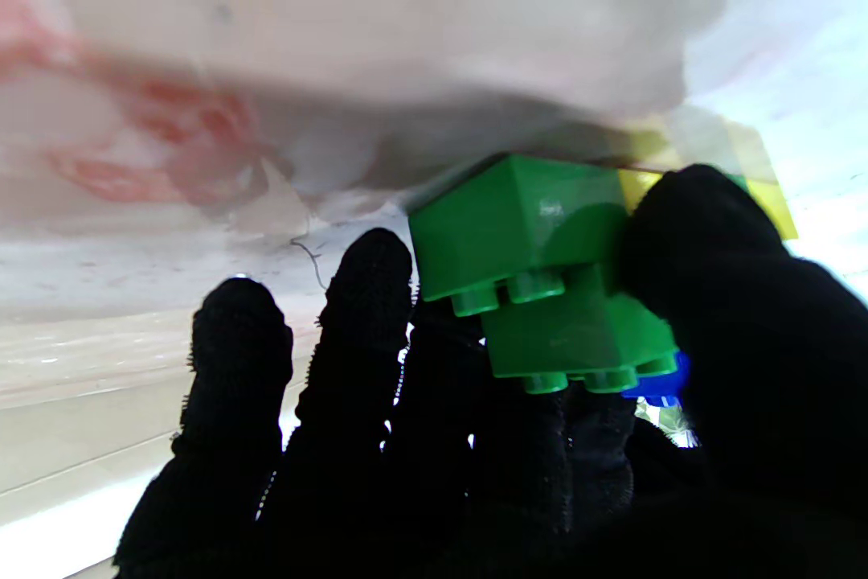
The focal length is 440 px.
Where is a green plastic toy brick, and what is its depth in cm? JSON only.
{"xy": [513, 238], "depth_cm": 7.3}
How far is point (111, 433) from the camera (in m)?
0.376
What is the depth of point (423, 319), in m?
0.104
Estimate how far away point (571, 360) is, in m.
0.080
